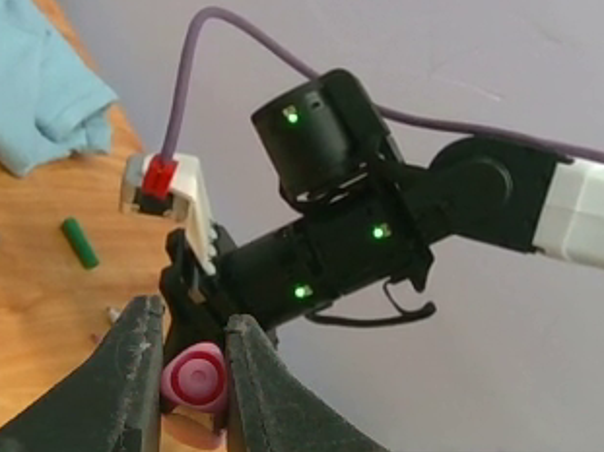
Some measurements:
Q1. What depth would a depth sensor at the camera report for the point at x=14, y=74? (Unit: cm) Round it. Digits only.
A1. 57

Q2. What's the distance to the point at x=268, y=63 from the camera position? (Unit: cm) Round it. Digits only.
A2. 85

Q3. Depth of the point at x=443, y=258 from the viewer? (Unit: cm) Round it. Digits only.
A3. 80

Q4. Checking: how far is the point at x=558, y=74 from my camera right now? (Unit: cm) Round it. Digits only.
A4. 77

